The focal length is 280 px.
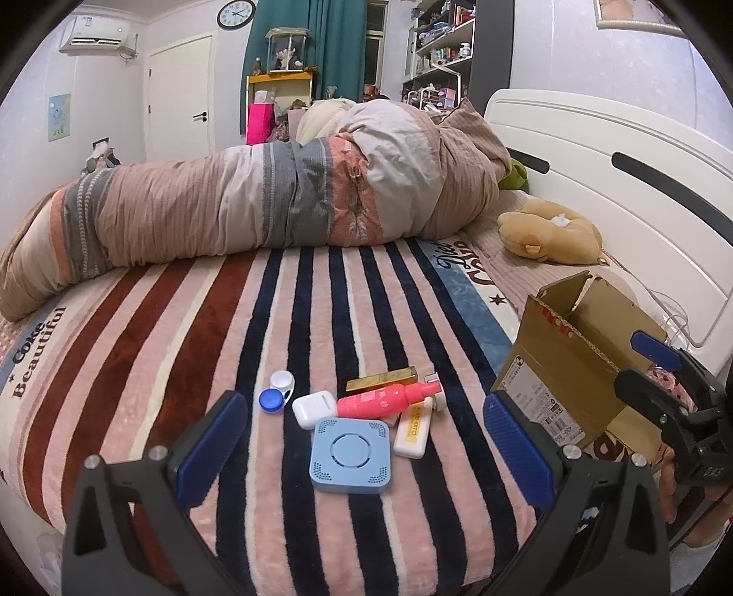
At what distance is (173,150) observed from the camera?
218.9 centimetres

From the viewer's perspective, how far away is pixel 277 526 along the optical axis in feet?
0.671

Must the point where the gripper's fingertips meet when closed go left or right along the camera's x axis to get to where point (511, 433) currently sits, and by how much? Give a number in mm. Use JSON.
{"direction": "right", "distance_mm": 52}

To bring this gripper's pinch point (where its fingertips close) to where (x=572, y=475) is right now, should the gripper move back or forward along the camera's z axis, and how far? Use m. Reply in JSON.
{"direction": "back", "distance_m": 0.078}

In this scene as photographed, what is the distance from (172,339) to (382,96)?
2.745 metres

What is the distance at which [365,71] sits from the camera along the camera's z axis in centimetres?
208.5

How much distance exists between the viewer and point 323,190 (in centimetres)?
56.7

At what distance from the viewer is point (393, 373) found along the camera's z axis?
13.12 inches

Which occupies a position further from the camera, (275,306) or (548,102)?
(548,102)

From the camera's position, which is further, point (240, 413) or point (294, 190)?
point (294, 190)

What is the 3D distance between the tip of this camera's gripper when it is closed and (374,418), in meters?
0.190

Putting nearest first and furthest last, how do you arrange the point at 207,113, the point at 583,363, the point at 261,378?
1. the point at 583,363
2. the point at 261,378
3. the point at 207,113

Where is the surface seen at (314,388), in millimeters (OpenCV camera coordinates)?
(-66, 101, 350)

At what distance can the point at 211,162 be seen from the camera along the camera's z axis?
1.631 ft

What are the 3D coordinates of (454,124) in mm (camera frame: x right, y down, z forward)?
(246, -510, 623)

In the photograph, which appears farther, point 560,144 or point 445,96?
point 445,96

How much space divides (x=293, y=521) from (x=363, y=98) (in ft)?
10.044

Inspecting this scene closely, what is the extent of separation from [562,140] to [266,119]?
233.4cm

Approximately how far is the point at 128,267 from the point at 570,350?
870mm

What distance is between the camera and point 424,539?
0.203 meters

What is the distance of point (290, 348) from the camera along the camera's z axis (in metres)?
0.401

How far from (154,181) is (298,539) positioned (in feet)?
2.275

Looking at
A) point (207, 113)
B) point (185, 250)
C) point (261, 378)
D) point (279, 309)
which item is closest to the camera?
point (261, 378)

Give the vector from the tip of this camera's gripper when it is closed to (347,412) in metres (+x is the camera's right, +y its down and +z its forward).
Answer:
(-0.019, 0.080, 0.172)

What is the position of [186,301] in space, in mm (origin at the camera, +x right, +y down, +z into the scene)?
(-342, -17, 458)

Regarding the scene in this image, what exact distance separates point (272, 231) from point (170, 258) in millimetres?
260

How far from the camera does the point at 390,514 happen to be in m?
0.227
